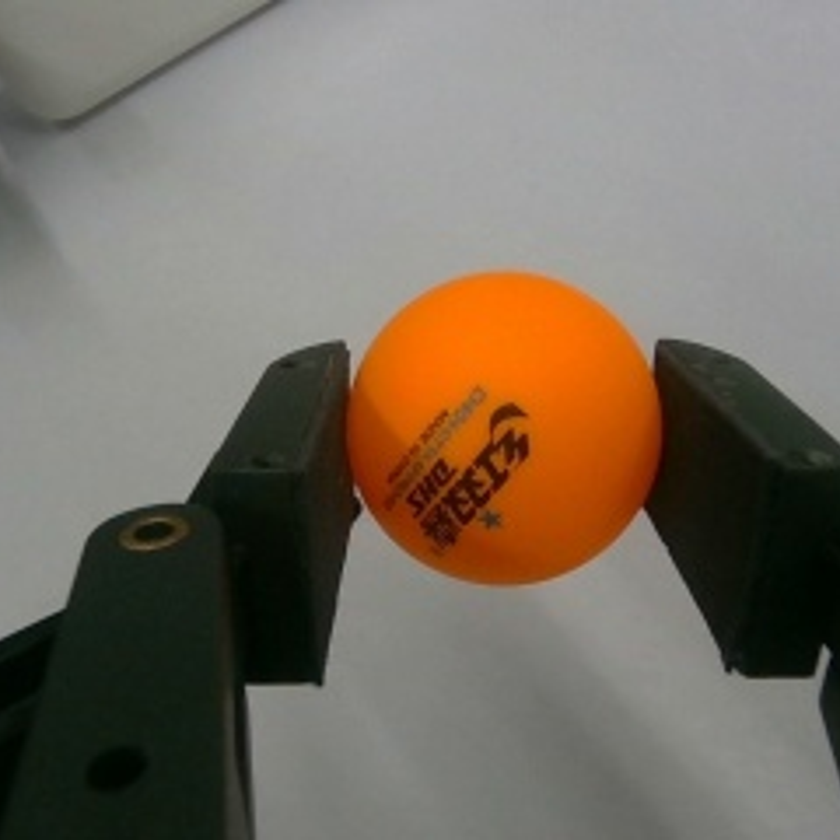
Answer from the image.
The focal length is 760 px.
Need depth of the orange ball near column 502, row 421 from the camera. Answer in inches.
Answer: 3.4 inches.
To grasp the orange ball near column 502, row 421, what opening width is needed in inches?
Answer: I'd put it at 1.5 inches.
